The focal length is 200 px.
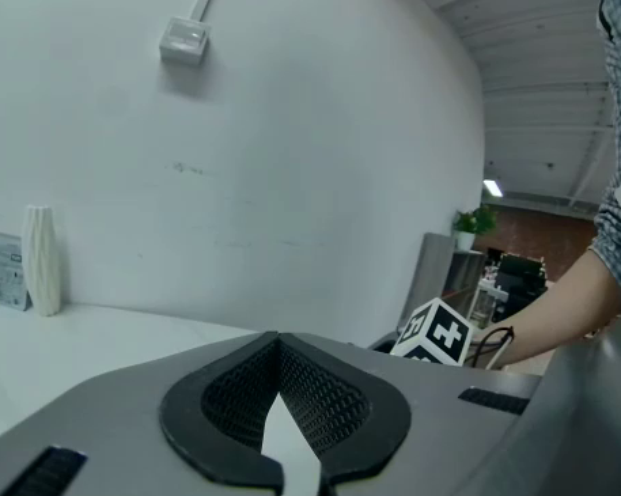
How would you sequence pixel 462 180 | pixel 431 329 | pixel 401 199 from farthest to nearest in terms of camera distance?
pixel 462 180 > pixel 401 199 > pixel 431 329

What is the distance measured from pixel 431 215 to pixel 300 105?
2.579 feet

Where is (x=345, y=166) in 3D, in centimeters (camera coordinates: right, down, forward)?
(10.4, -22.9, 55.9)

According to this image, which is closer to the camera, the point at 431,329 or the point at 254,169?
the point at 431,329

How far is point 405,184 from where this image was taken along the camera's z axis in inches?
29.26

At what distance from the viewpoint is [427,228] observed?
0.922 m

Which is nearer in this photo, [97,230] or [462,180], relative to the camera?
[97,230]

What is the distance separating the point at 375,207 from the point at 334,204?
17.8cm

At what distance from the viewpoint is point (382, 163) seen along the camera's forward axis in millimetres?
644

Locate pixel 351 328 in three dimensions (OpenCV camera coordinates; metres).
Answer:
(0.159, 0.303, 0.767)

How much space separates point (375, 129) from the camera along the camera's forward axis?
1.950 ft

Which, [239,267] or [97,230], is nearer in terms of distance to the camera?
[97,230]

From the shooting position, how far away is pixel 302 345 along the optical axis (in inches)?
3.84

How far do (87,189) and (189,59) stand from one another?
0.328 meters

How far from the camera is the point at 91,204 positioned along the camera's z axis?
0.249 m

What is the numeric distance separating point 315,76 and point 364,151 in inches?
10.13

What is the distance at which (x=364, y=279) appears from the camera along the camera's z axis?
73.1 centimetres

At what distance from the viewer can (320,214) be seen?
55.0cm

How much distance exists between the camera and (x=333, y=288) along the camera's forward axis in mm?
652

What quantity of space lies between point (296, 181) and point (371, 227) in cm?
32.0

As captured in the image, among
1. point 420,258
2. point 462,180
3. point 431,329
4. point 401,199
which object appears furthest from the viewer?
point 462,180

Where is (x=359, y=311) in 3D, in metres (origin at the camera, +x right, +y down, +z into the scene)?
(0.186, 0.239, 0.766)

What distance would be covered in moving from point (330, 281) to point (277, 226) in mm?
259
